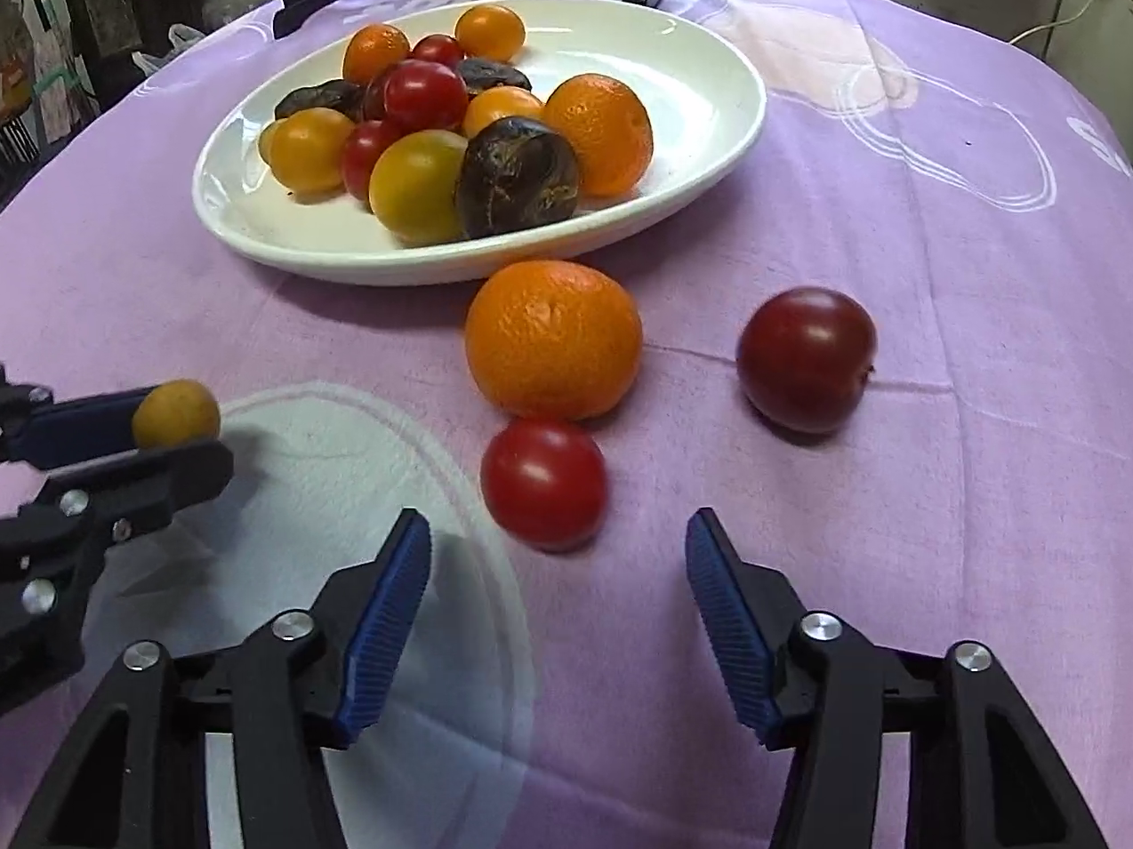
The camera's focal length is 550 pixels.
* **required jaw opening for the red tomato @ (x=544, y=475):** 1.1 in
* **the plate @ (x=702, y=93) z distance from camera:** 9.0 in
